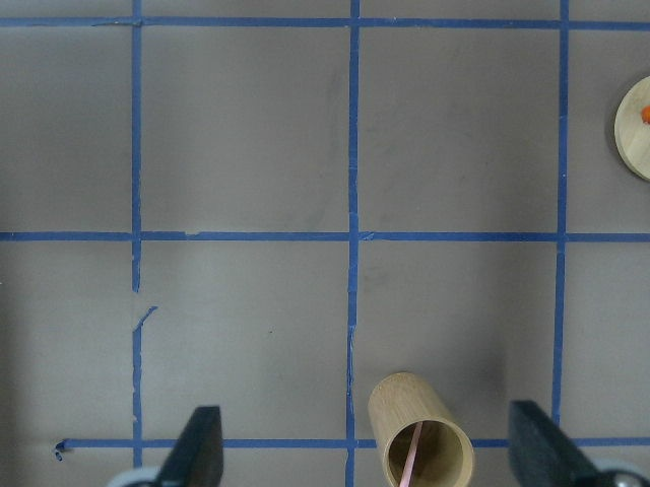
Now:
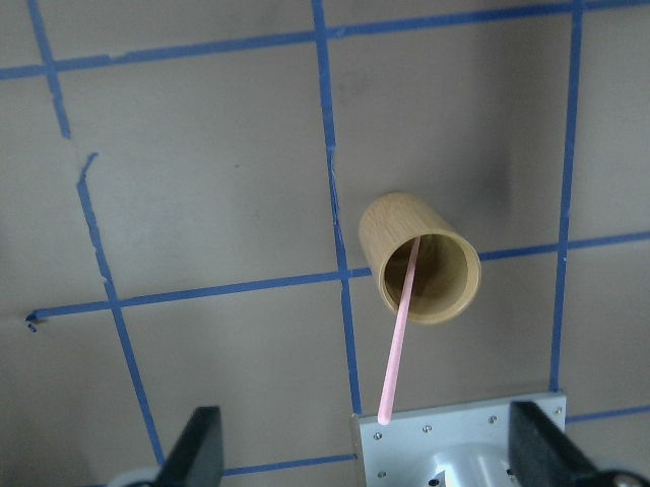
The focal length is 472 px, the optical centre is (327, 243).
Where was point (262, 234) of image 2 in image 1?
[282, 395]
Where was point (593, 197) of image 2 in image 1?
[581, 399]
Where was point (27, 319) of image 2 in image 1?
[57, 447]
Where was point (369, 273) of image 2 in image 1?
[374, 446]
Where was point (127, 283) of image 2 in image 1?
[153, 425]
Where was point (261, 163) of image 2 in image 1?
[291, 333]
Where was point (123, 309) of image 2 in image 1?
[144, 450]
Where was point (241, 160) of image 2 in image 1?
[275, 328]
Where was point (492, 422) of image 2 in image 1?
out of view
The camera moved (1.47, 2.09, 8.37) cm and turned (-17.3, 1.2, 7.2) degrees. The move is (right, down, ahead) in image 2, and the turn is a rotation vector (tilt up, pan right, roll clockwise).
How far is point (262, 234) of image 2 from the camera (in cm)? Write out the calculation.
Match in image 1: (282, 395)
Lens distortion: small
With the camera's turn undone = (282, 395) rotated by (17.3, -1.2, -7.2) degrees = (284, 253)
Disparity in x = 284 - 262 = 22 px
Pixels from centre = 284 - 327 = -43 px
Depth = (focal length * move right - pixels from centre * move ahead) / disparity = (472 * 1.47 - (-43) * 8.37) / 22 = (693.84 - (-359.91)) / 22 = 1053.75 / 22 = 47.9 cm
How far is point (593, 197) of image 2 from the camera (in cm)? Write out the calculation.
Match in image 1: (581, 399)
Lens distortion: small
With the camera's turn undone = (581, 399) rotated by (17.3, -1.2, -7.2) degrees = (566, 220)
Disparity in x = 566 - 593 = -27 px
Pixels from centre = 566 - 327 = 239 px
Depth = (focal length * move right - pixels from centre * move ahead) / disparity = (472 * 1.47 - 239 * 8.37) / (-27) = (693.84 - 2000.43) / (-27) = -1306.59 / (-27) = 48.4 cm
